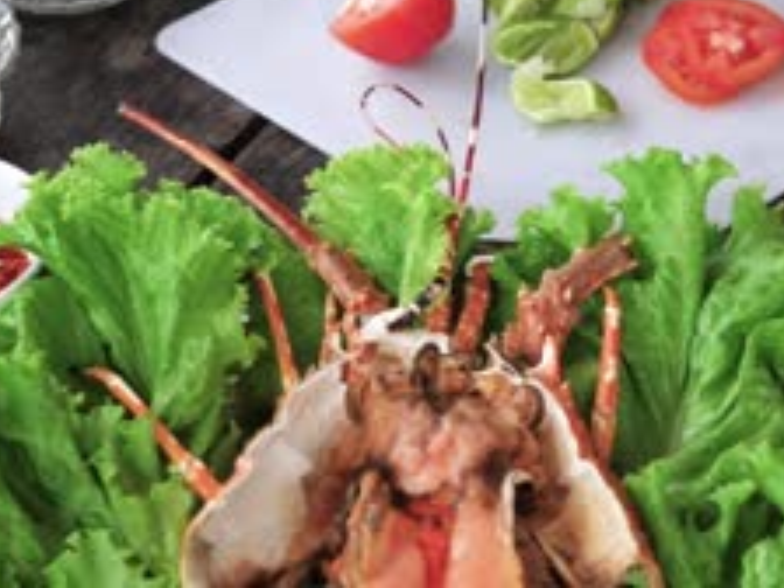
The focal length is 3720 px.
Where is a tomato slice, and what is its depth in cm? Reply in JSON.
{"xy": [715, 47], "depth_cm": 149.9}
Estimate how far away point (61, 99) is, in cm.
147.3
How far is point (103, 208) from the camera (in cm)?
129.2
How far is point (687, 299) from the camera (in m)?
1.31
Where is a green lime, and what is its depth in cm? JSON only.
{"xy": [561, 99], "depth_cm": 148.5}
